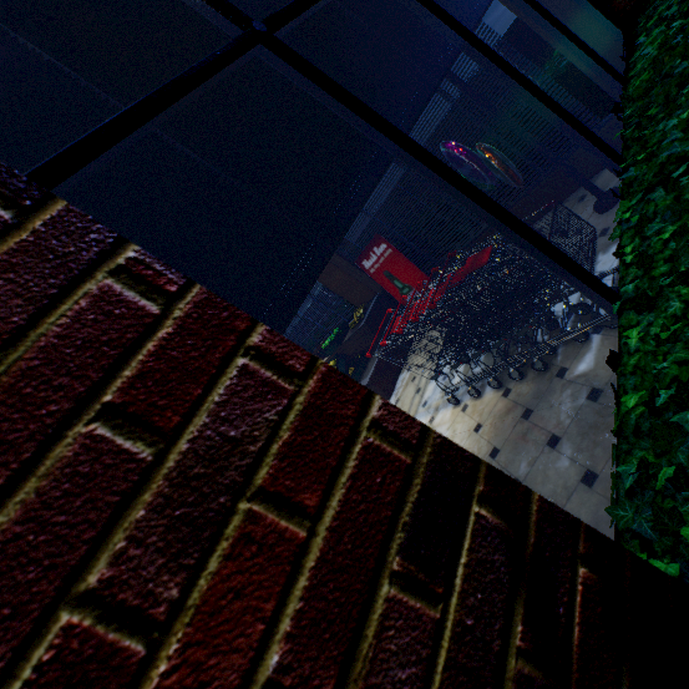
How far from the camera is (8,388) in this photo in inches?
18.8

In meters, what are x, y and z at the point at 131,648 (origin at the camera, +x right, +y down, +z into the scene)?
(-0.22, 0.32, 0.44)

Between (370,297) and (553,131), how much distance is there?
403cm

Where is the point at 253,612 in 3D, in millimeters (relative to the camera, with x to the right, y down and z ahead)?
(-108, 318, 494)

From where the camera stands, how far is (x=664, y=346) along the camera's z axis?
3.98 ft

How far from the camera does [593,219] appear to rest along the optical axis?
4038 millimetres

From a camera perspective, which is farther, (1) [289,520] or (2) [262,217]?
(2) [262,217]

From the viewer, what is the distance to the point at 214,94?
5.06 ft

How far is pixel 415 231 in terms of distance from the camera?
6490mm

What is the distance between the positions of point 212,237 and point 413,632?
1.18 meters

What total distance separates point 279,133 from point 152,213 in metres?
0.66

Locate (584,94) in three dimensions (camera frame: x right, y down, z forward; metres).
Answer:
(2.59, -2.71, 4.12)

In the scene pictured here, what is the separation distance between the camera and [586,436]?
269 cm

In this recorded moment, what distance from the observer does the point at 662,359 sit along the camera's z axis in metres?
1.20

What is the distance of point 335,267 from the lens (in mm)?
7254

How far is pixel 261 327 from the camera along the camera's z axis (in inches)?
24.8

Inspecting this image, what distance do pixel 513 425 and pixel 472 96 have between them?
3063 millimetres

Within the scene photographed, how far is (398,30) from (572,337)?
2444 millimetres

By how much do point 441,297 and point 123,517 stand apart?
3.32 m

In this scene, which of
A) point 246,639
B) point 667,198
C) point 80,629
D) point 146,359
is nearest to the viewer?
point 80,629

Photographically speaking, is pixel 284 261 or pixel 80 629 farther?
pixel 284 261

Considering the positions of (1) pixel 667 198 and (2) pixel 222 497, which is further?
(1) pixel 667 198

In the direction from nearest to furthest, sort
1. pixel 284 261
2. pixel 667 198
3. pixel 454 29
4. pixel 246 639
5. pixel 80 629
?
pixel 80 629, pixel 246 639, pixel 284 261, pixel 667 198, pixel 454 29
